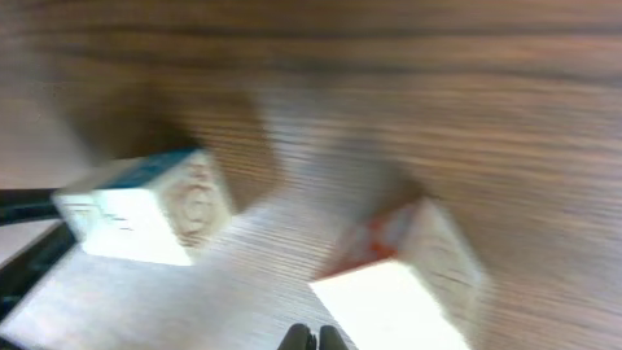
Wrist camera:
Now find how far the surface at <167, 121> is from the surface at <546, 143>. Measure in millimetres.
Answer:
approx 124 millimetres
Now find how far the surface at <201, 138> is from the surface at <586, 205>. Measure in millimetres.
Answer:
approx 120 millimetres
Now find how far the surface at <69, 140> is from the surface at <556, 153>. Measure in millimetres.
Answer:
approx 199 millimetres
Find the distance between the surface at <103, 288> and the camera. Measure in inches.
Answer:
11 inches.
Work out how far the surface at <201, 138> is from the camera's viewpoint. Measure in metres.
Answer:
The camera is 0.15 metres from the surface at <201, 138>.
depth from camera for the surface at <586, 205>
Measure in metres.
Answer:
Roughly 0.10 metres.
